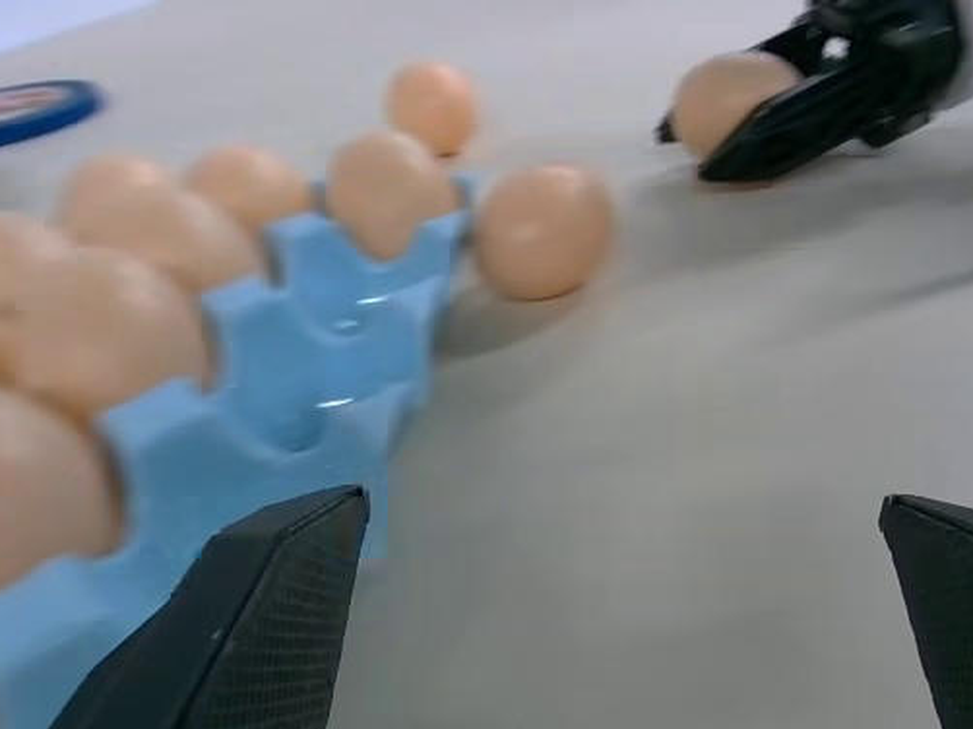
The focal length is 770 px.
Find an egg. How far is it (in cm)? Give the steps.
Position in the image: (545, 223)
Edges: (473, 232), (613, 232)
Size in pixels = 613 − 473 = 140 px
Physical size ≈ 4.5 cm
Depth = focal length × physical size ÷ size in pixels = 770 × 4.5 ÷ 140 = 24.8 cm
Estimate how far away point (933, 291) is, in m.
0.245
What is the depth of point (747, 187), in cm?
31.7
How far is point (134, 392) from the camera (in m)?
0.166
